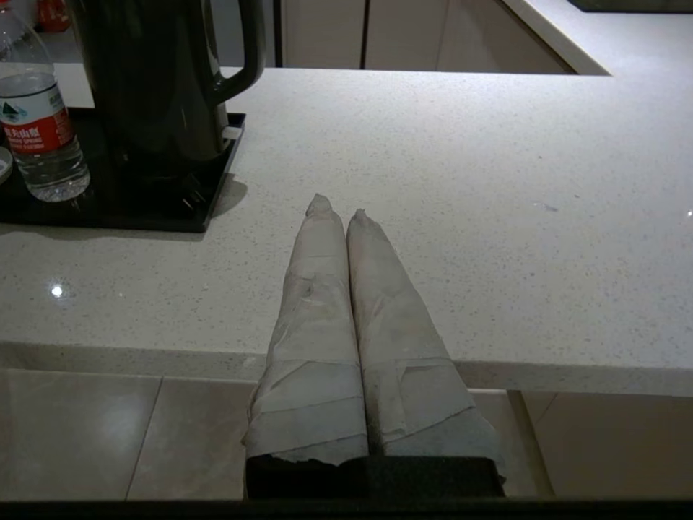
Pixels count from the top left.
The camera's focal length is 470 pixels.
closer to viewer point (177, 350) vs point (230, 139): Point (177, 350)
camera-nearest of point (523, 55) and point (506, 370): Point (506, 370)
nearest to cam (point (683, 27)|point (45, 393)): Point (683, 27)
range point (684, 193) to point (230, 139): 51.8cm
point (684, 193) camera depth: 54.7cm
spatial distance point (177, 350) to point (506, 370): 25.2cm
